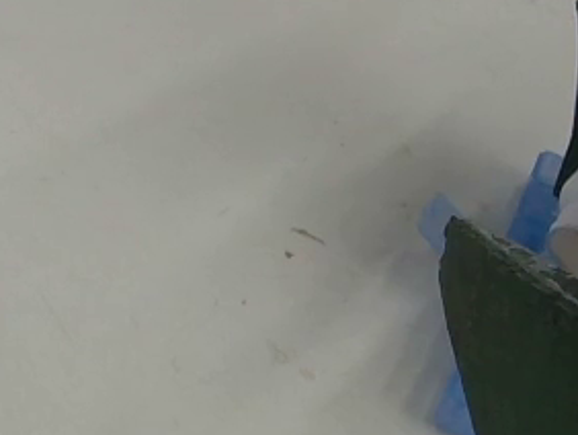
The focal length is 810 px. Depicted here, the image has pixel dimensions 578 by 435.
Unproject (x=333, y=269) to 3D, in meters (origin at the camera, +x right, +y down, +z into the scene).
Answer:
(0.019, 0.023, 0.368)

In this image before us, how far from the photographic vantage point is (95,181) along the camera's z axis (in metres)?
0.371

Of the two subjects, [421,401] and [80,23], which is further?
[80,23]

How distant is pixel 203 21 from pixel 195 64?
0.044m

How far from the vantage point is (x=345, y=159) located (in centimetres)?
42.0

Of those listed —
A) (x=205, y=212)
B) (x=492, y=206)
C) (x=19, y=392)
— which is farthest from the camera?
(x=492, y=206)

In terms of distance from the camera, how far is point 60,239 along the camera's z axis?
34.4 cm

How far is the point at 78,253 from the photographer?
1.120 ft

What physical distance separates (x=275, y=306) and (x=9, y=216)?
12.3 centimetres

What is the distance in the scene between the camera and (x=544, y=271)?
4.65 inches

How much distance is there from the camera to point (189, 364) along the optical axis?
319mm

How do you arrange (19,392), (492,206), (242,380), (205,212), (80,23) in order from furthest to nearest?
(80,23)
(492,206)
(205,212)
(242,380)
(19,392)

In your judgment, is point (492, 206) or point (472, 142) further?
point (472, 142)

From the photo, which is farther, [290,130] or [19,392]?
[290,130]

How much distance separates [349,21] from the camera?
1.672ft

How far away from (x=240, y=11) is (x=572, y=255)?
0.254 meters

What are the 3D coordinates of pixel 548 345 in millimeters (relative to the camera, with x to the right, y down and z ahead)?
(32, 16, 108)

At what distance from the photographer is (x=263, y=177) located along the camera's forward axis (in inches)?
15.65

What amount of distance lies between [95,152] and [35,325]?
0.334 feet

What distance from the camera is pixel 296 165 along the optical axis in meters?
0.408

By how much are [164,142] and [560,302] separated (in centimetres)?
31.2

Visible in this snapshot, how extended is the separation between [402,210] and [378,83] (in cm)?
10.1

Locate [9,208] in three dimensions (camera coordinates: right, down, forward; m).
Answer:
(-0.125, -0.004, 0.348)
